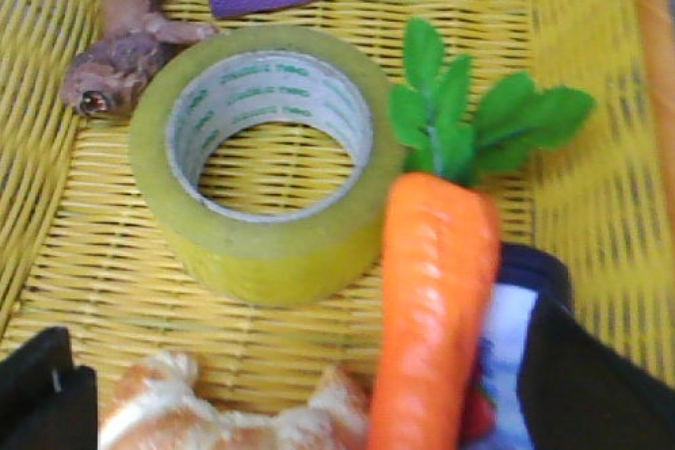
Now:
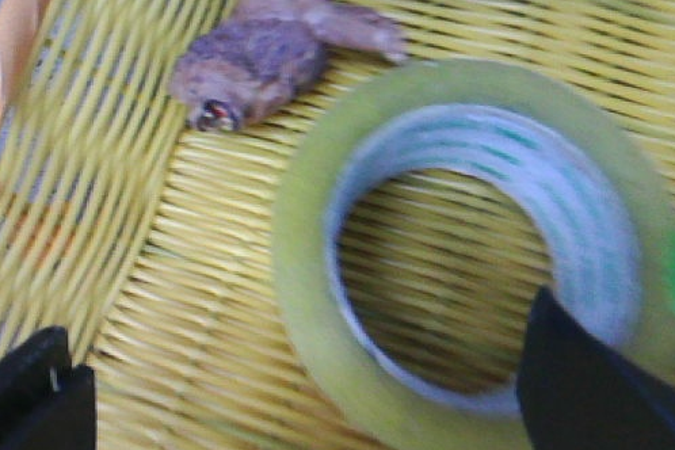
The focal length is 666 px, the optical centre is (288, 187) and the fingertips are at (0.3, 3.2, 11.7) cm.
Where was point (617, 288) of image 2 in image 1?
[367, 138]
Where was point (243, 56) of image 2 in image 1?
[108, 59]
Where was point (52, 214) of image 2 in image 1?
out of view
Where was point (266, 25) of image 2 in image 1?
[121, 37]
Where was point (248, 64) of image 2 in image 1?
[112, 63]
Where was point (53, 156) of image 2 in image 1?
out of view
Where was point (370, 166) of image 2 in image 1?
[199, 104]
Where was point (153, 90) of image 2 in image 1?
[51, 101]
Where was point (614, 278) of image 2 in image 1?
[365, 134]
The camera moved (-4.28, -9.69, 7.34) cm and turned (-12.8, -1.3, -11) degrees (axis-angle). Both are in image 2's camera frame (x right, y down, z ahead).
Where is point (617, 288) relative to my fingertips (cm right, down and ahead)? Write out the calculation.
Same point in image 1: (367, 138)
Lens distortion: small
Without the rotation = (367, 138) rotated by (12.8, 1.3, 11) degrees = (409, 2)
Disparity in y = 2 - 288 = -286 px
Pixels from centre = 2 - 187 = -185 px
Depth = (focal length * move down - pixels from centre * move ahead) / disparity = (666 * (-9.69) - (-185) * 7.34) / (-286) = (-6453.54 - (-1357.9)) / (-286) = -5095.64 / (-286) = 17.8 cm
Right of the camera = (x - centre x) * depth / focal length = (617 - 288) * 17.8 / 666 = 8.8 cm
Down from the camera = (y - centre y) * depth / focal length = (288 - 187) * 17.8 / 666 = 2.7 cm
From the fingertips = (right, down, depth) - fingertips = (8.8, 2.7, 17.8) - (0.3, 3.2, 11.7) = (8.5, -0.5, 6.1) cm
Would closing now pinch that exact spot? no
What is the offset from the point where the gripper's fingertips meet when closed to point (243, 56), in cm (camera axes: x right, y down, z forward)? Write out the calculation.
Same point in image 1: (108, 59)
Lens distortion: small
Without the rotation = (108, 59) rotated by (12.8, 1.3, 11) degrees = (155, -137)
Disparity in y = -137 - 56 = -193 px
Pixels from centre = -137 - 187 = -324 px
Depth = (focal length * move down - pixels from centre * move ahead) / disparity = (666 * (-9.69) - (-324) * 7.34) / (-193) = (-6453.54 - (-2378.16)) / (-193) = -4075.38 / (-193) = 21.1 cm
Right of the camera = (x - centre x) * depth / focal length = (243 - 288) * 21.1 / 666 = -1.4 cm
Down from the camera = (y - centre y) * depth / focal length = (56 - 187) * 21.1 / 666 = -4.2 cm
From the fingertips = (right, down, depth) - fingertips = (-1.4, -4.2, 21.1) - (0.3, 3.2, 11.7) = (-1.7, -7.4, 9.4) cm
Would closing now pinch that exact spot? no
